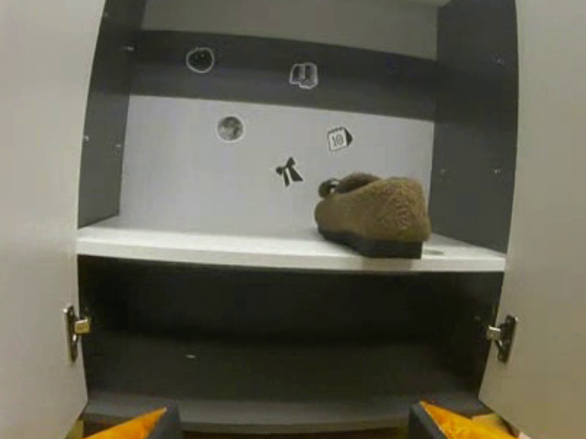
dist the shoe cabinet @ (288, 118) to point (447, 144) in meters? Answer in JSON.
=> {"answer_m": 0.246}
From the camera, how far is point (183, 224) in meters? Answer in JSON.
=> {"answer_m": 0.683}
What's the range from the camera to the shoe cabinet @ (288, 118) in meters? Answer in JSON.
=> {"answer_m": 0.685}
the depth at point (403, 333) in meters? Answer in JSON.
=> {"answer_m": 0.676}
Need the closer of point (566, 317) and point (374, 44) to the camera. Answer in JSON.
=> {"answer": "point (566, 317)"}
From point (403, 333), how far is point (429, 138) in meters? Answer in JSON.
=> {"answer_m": 0.359}
